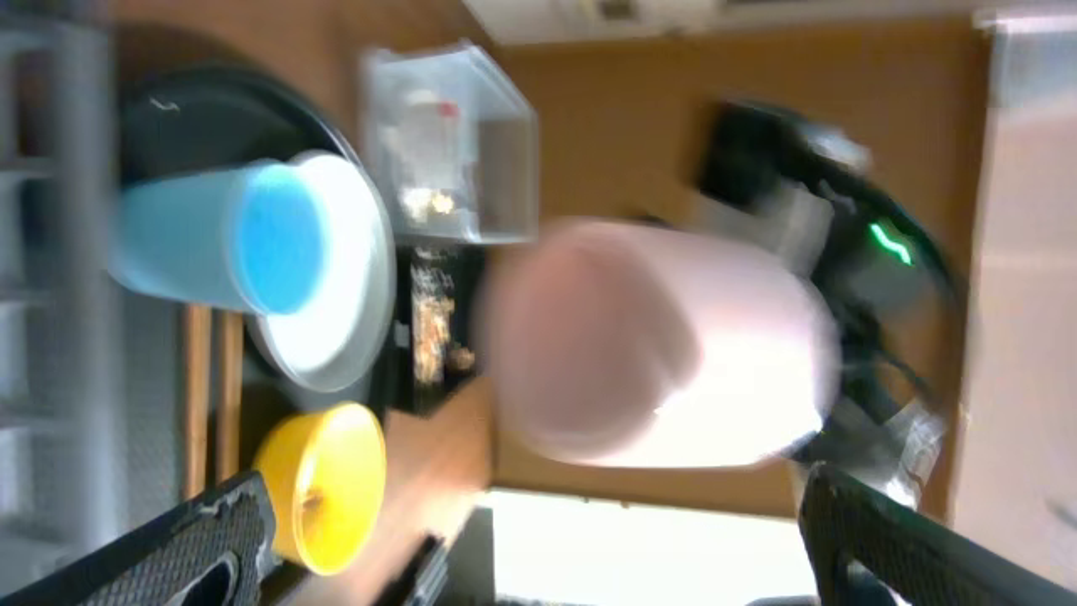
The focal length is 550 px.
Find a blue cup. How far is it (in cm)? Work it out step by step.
Pixel: (219, 233)
Endpoints: (217, 170), (217, 307)
Apparent size = 307 - 170 = 137 px
Real size ≈ 6.5 cm
Distance = focal length × real size / apparent size = 550 × 6.5 / 137 = 26.1 cm
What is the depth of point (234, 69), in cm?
32.9
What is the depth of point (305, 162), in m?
0.401
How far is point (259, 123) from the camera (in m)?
0.367
